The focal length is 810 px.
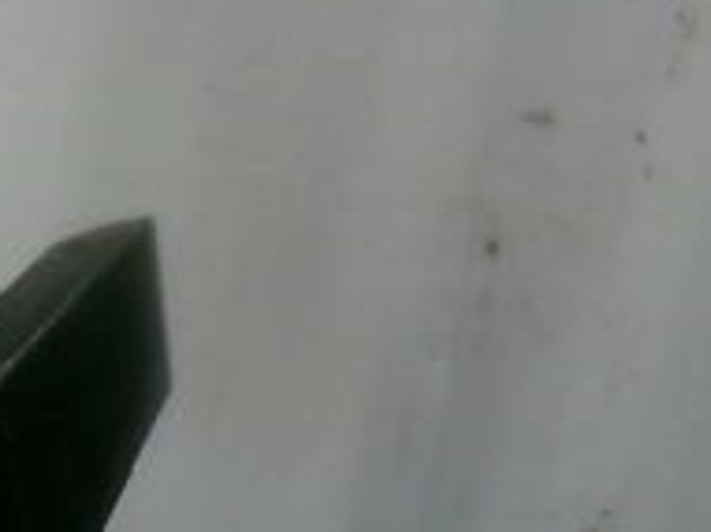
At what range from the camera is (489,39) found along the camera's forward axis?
18.1 cm

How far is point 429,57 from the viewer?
0.184 meters

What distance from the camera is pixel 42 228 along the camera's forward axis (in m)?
0.206

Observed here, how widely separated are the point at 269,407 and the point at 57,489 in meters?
0.124

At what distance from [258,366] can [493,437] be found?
5.9cm

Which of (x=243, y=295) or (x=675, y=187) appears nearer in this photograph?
(x=675, y=187)

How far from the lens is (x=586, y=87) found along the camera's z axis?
0.586 ft

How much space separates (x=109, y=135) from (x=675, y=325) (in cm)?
14.2

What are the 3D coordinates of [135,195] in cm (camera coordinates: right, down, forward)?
(-5.4, -1.8, 20.1)

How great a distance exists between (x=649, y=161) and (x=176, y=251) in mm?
114

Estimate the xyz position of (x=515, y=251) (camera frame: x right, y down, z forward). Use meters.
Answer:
(0.037, -0.004, 0.186)

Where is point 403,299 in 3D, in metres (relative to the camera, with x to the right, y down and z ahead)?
(0.012, 0.008, 0.192)

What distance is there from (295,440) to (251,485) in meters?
0.017

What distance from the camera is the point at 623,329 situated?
183 millimetres

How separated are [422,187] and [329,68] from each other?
0.117 ft

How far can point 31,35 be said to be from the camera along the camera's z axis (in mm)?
201

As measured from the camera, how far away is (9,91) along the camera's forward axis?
0.203 metres

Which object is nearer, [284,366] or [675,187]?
[675,187]

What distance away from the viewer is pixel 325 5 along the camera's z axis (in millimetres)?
187

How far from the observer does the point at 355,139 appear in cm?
18.9
